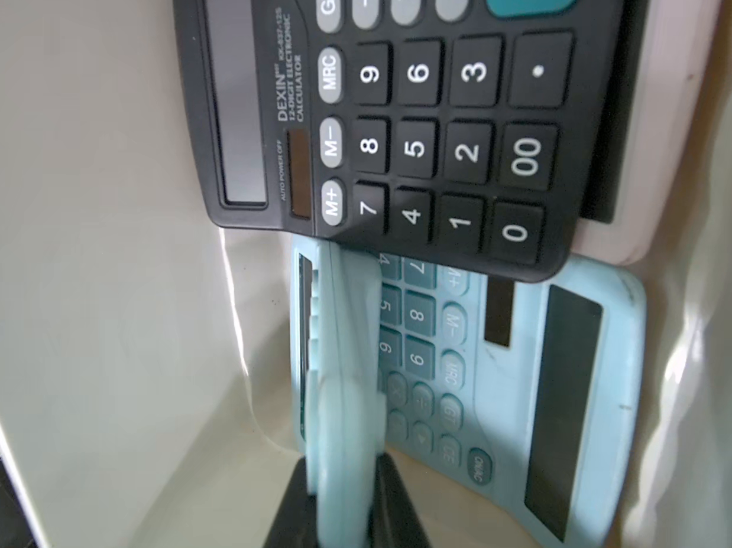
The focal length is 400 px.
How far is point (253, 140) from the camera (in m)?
0.17
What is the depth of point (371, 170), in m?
0.14
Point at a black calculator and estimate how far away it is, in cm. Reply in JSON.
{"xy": [423, 87], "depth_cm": 12.3}
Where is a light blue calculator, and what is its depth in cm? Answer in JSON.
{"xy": [346, 382], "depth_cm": 8.5}
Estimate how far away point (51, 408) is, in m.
0.15
